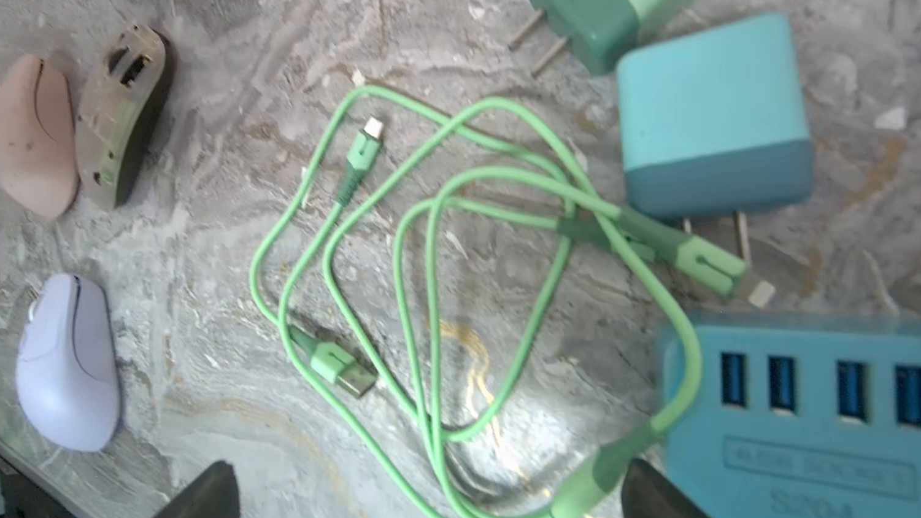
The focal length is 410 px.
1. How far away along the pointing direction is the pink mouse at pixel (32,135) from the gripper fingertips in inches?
8.6 inches or so.
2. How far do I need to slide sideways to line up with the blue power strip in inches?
3.8 inches right or so.
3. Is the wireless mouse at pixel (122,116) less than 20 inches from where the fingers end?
yes
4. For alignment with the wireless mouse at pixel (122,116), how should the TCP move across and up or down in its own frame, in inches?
Go 7.3 inches left and 1.8 inches up.
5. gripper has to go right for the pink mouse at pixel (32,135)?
no
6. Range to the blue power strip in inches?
3.8 inches or so.
